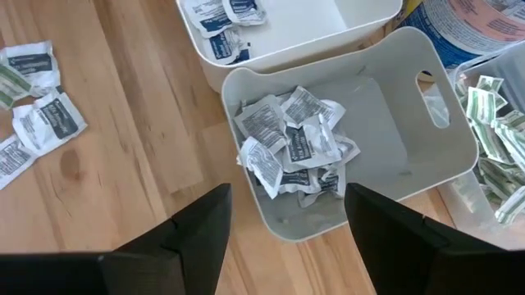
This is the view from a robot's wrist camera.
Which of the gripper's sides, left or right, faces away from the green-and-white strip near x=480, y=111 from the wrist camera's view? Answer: left
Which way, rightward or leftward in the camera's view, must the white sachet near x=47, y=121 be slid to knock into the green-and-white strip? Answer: rightward
